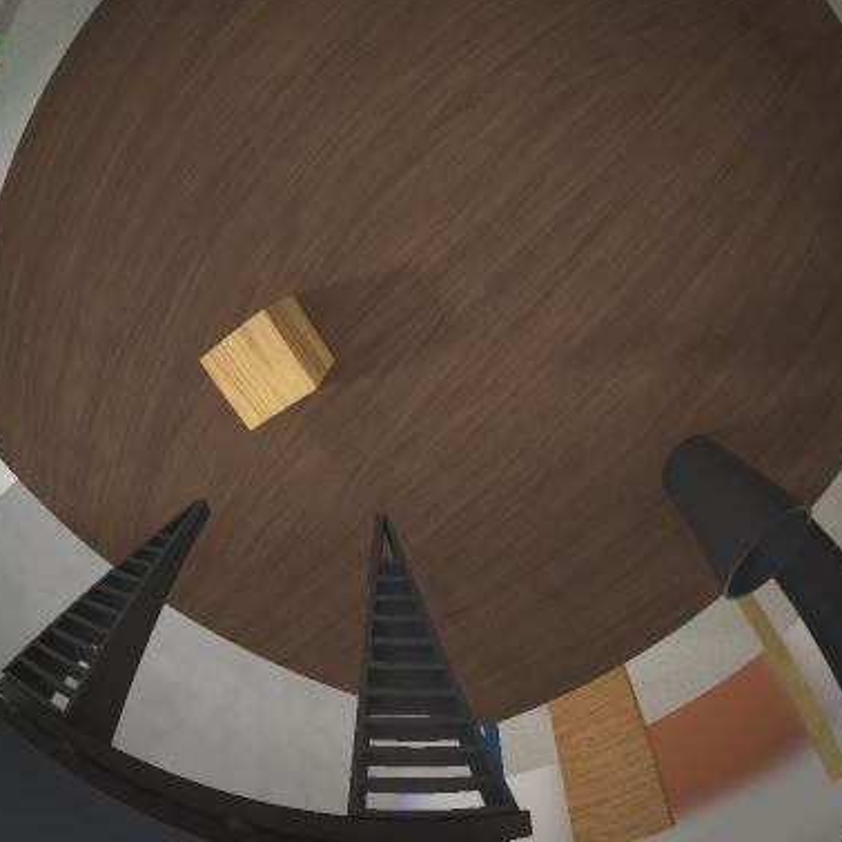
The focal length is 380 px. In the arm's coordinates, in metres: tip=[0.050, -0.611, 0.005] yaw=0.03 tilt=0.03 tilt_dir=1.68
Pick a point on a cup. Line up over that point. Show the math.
Cup: at (733, 513)
Where the gripper would land: (333, 406)
Offset right in the picture ≈ 0.207 m
Offset up in the picture ≈ -0.020 m
Picture right, in the arm's axes = (cos(yaw), sin(yaw)) = (cos(0.03), sin(0.03)) = (1.000, 0.030)
Picture up, in the arm's axes = (-sin(yaw), cos(yaw)) = (-0.030, 1.000)
Move = offset right * picture right + offset up * picture up = 0.207 * (1.000, 0.030) + (-0.020) * (-0.030, 1.000) = (0.208, -0.014) m
New position = tip + move = (0.050, -0.611) + (0.208, -0.014) = (0.258, -0.625) m
Length of the move = sqrt(0.208^2 + (-0.014)^2) = 0.208 m
Lined up to begin with (within 0.02 m)? 0.208 >= 0.02, so no
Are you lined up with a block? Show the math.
Block: at (268, 361)
Where the gripper would land: (333, 406)
Offset right in the picture ≈ -0.018 m
Offset up in the picture ≈ 0.038 m
Picture right, in the arm's axes = (cos(yaw), sin(yaw)) = (cos(0.03), sin(0.03)) = (1.000, 0.030)
Picture up, in the arm's axes = (-sin(yaw), cos(yaw)) = (-0.030, 1.000)
Move = offset right * picture right + offset up * picture up = -0.018 * (1.000, 0.030) + 0.038 * (-0.030, 1.000) = (-0.019, 0.037) m
New position = tip + move = (0.050, -0.611) + (-0.019, 0.037) = (0.031, -0.574) m
Length of the move = sqrt((-0.019)^2 + 0.037^2) = 0.042 m
Lined up (within 0.02 m)? 0.042 >= 0.02, so no
